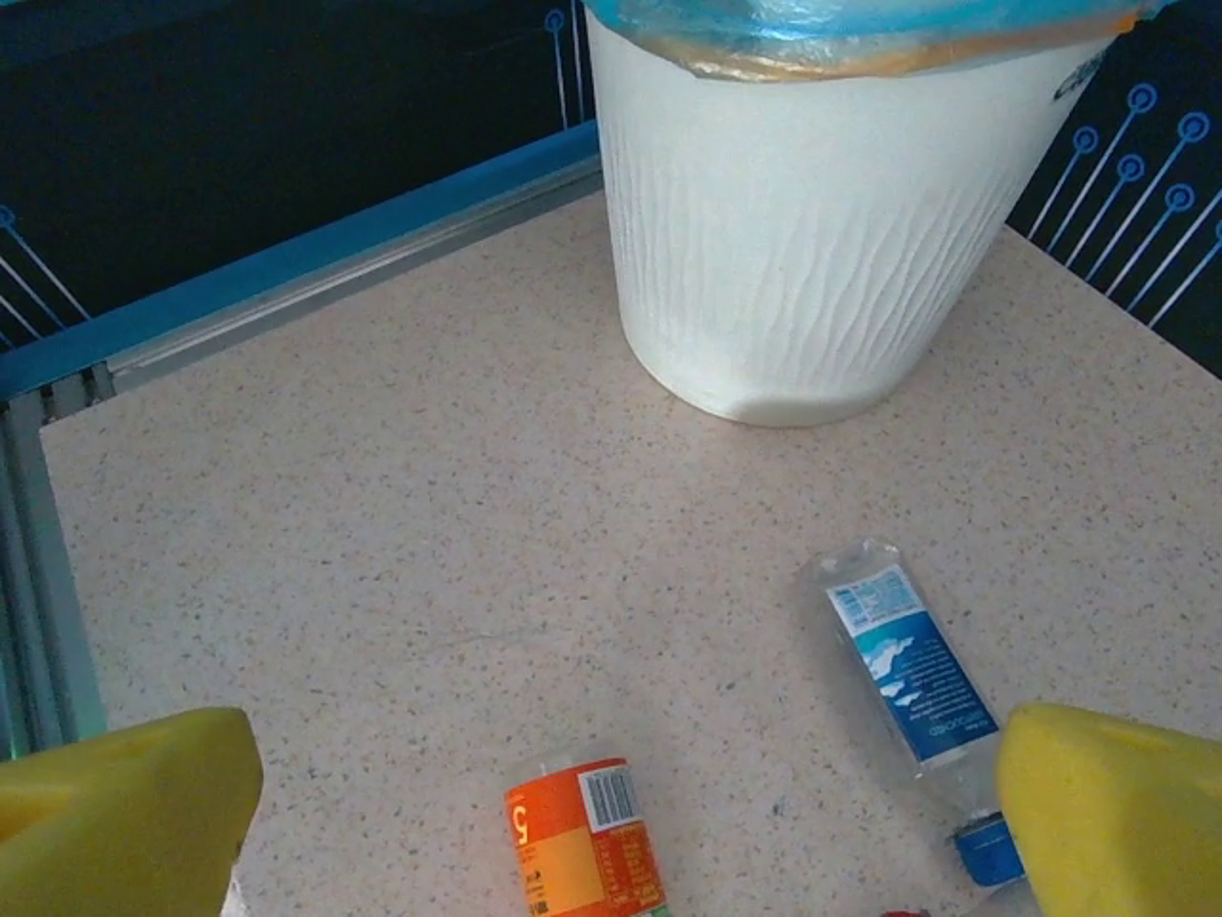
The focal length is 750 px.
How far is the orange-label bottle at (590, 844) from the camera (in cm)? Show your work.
True size ≈ 5.7 cm
Edge pixels: (518, 861), (648, 831)
Size in the image = √((648 − 518)² + (861 − 831)²) = 133 px
Depth = focal length × true size / size in the image = 750 × 5.7 / 133 = 32.1 cm
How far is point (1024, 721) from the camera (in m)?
0.088
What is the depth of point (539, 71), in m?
0.631
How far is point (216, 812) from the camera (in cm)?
8.4
